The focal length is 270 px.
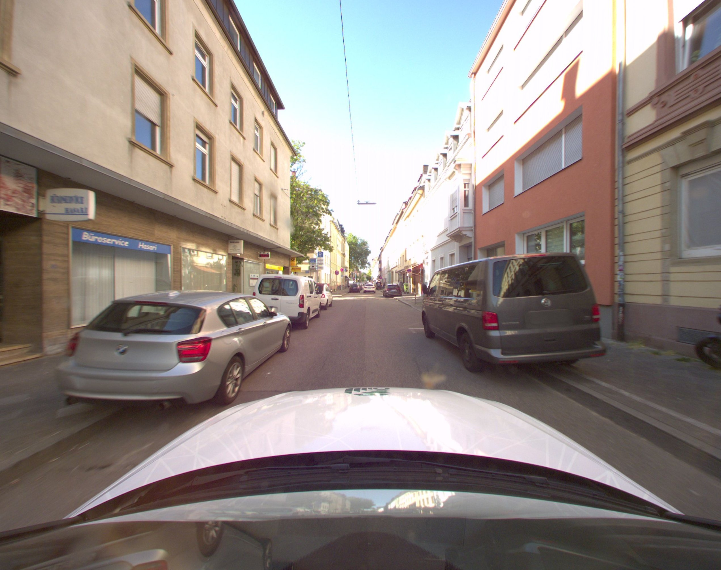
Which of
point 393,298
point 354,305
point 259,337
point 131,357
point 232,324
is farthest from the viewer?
point 393,298

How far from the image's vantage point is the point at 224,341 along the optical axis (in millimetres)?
3396

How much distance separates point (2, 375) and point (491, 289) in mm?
7673

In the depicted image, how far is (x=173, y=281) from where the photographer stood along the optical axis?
8752 mm

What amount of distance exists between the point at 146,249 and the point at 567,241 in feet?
39.7

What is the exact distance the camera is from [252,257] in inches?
578

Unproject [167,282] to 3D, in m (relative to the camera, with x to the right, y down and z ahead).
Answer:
(-6.03, -0.09, 8.68)

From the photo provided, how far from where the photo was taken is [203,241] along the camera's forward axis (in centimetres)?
1033

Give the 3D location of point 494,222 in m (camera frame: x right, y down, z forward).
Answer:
(5.85, -2.67, 11.91)

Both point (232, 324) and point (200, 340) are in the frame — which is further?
point (232, 324)

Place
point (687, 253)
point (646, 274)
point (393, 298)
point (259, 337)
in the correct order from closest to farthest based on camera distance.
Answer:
1. point (259, 337)
2. point (687, 253)
3. point (646, 274)
4. point (393, 298)

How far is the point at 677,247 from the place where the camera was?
205 inches

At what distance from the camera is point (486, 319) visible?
417 cm

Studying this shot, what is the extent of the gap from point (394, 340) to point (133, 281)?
7.57m

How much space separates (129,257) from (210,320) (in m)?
6.37

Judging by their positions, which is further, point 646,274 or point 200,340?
point 646,274

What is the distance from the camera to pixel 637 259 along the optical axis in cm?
579

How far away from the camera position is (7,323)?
5.32 metres

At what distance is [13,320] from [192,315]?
6.15 m

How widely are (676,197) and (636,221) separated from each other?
705 millimetres

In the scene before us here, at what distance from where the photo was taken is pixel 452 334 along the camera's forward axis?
542cm

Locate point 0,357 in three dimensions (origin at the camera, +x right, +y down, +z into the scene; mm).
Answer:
(-6161, 1234, 4790)

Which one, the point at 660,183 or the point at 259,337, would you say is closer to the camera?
the point at 259,337
